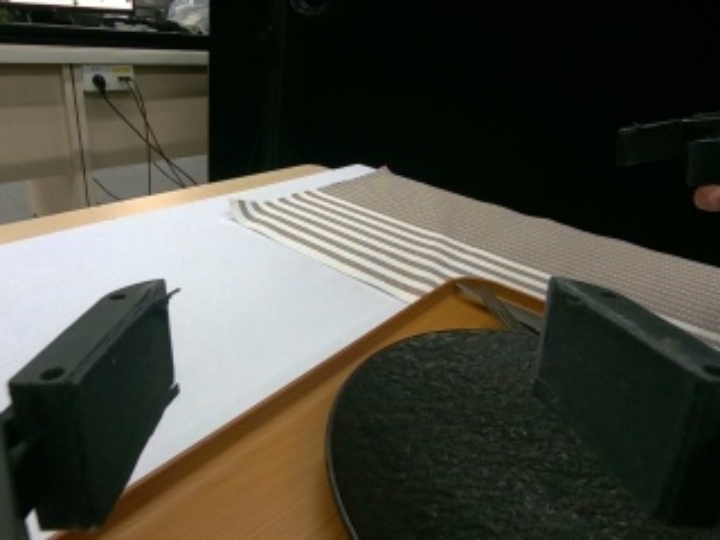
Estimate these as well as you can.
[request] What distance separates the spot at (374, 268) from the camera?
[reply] 443 mm
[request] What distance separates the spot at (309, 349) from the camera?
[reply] 323 mm
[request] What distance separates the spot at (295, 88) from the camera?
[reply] 1288 mm
